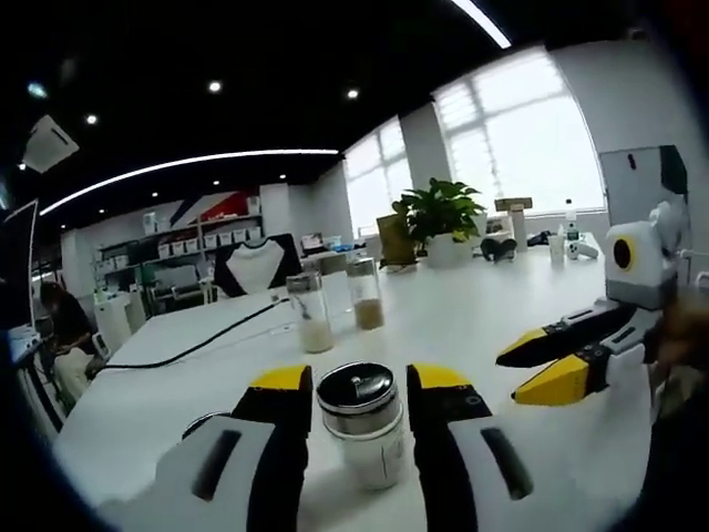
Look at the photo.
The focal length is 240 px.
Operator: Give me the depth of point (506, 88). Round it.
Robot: Its depth is about 1.6 metres.
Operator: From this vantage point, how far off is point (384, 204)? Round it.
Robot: It's 3.6 metres away.
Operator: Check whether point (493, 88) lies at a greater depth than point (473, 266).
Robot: yes
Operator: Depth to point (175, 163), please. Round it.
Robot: Roughly 2.4 metres from the viewpoint.
